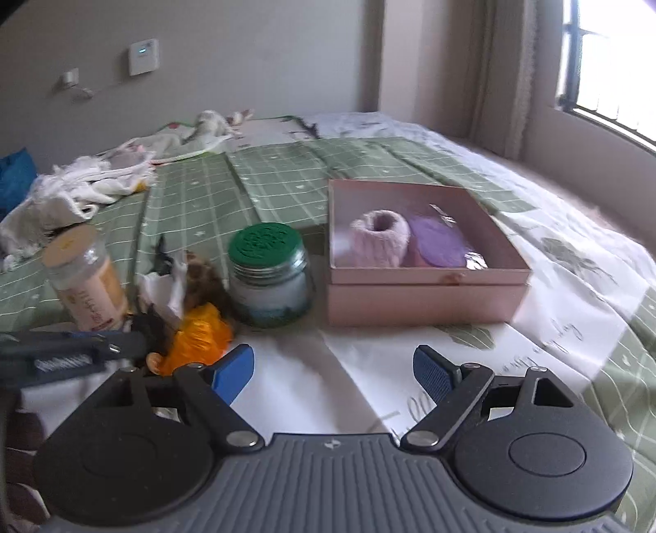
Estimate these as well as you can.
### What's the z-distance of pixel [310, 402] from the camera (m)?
Depth: 0.215 meters.

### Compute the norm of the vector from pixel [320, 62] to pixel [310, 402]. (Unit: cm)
It's about 150.1 centimeters.

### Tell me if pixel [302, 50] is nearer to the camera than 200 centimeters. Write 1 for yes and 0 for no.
1

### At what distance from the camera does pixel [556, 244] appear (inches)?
Close to 15.8 inches.

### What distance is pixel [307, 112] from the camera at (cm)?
135.7 centimeters from the camera.

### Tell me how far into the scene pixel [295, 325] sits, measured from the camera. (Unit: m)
Maybe 0.275 meters.

